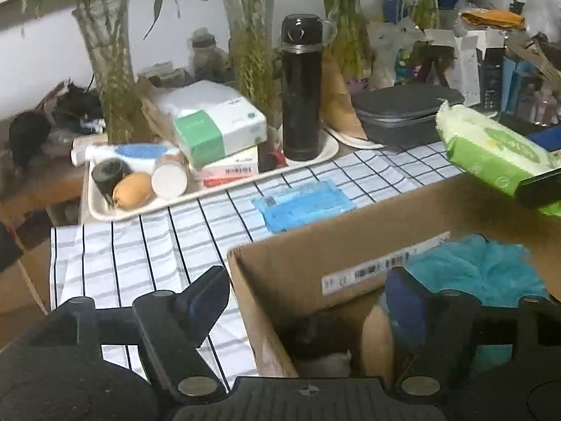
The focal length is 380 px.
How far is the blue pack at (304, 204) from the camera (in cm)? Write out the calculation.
Actual size ≈ 12.2 cm
Edges: (263, 216), (343, 193)
Size in pixels = √((343 − 263)² + (216 − 193)²) = 83 px
Depth = focal length × actual size ÷ size in pixels = 380 × 12.2 ÷ 83 = 55.9 cm
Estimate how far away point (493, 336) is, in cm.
8.3
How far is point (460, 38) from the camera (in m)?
0.711
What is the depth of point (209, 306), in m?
0.111
